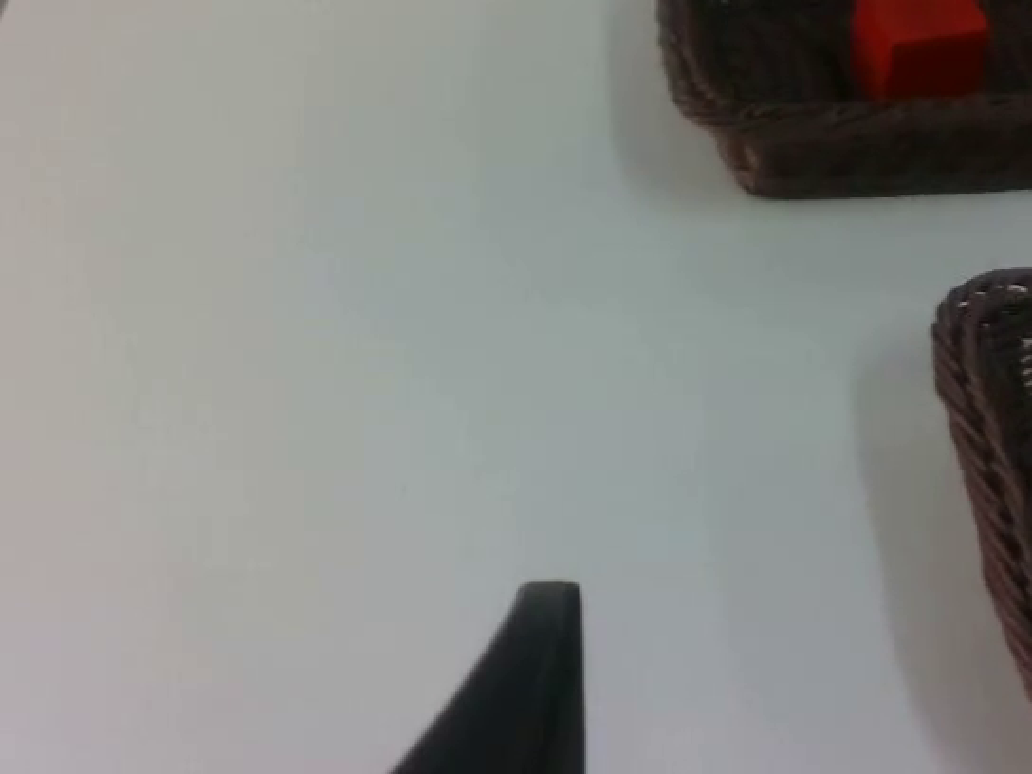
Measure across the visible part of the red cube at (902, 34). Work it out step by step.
Actual size ≈ 6.6 cm
Opposite edges: (852, 39), (988, 28)
Size in the image = √((988 - 852)² + (39 - 28)²) = 136 px
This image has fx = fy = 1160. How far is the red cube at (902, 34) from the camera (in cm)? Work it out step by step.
Distance = focal length · actual size / size in the image = 1160 · 6.6 / 136 = 56.3 cm
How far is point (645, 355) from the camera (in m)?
0.509
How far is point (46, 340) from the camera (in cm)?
52.5
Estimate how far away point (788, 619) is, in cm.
42.8
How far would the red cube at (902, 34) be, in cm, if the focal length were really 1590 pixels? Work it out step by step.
Distance = focal length · actual size / size in the image = 1590 · 6.6 / 136 = 77.2 cm
